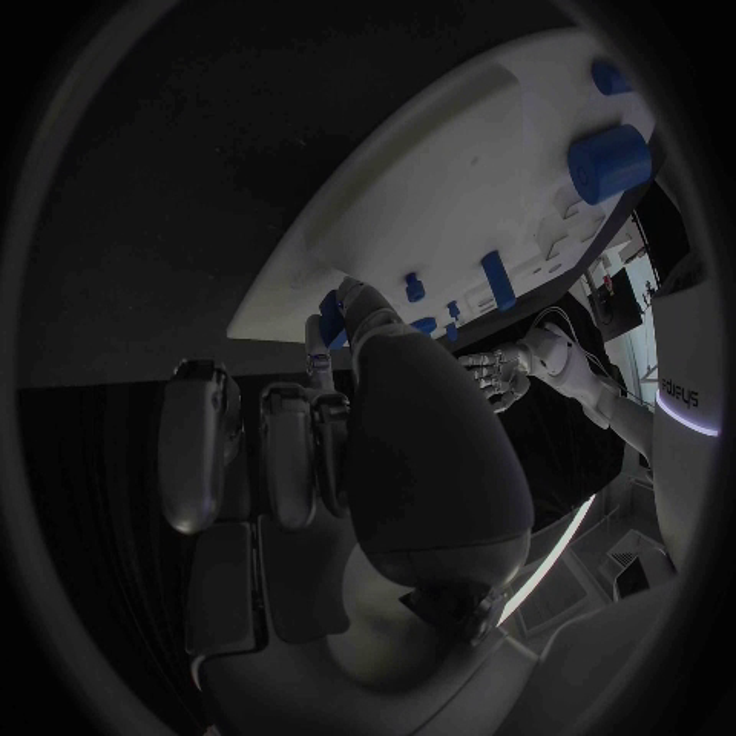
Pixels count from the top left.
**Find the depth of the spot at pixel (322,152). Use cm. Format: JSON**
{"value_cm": 7.0}

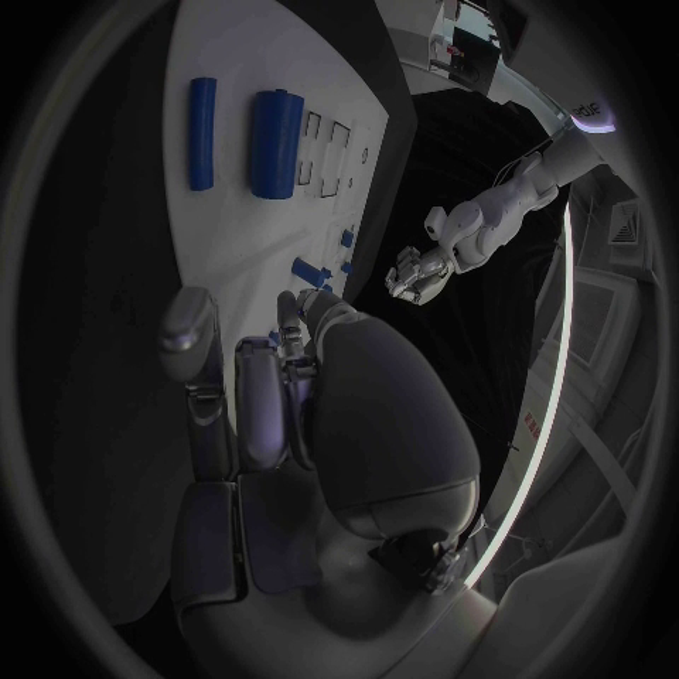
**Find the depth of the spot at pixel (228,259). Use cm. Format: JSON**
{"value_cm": 13.6}

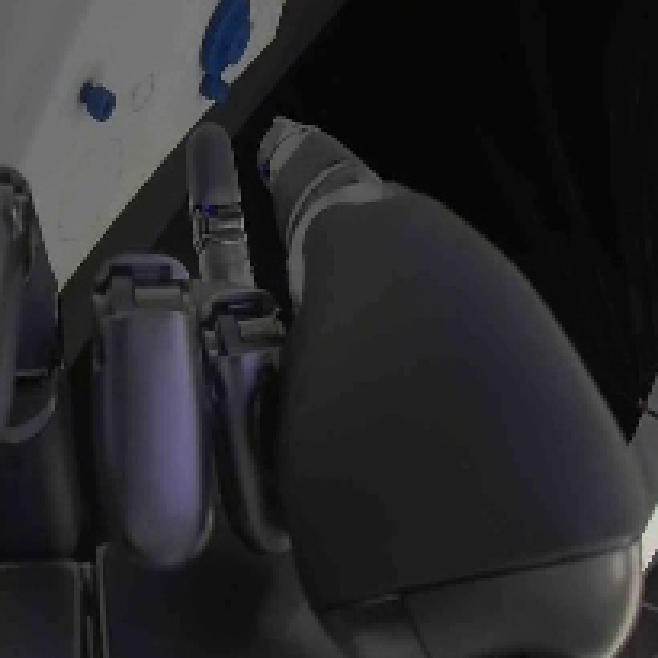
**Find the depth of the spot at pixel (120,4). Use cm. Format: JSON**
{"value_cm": 16.0}

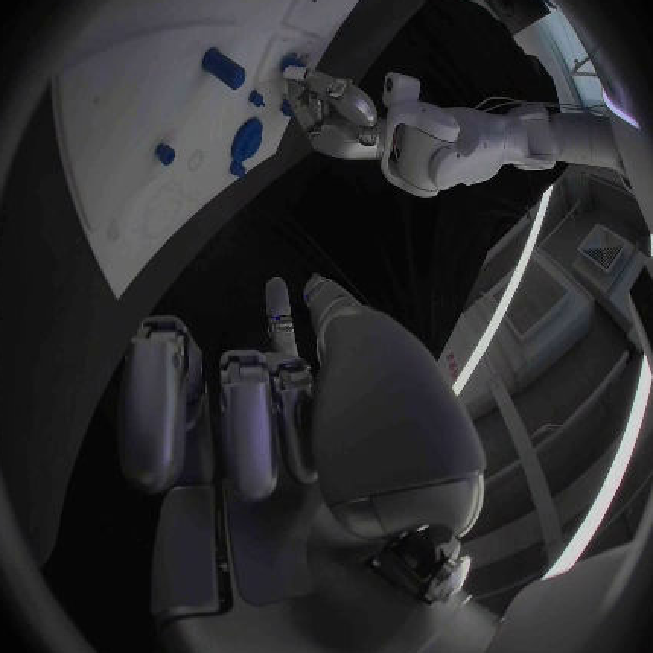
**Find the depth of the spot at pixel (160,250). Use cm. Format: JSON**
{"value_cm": 22.8}

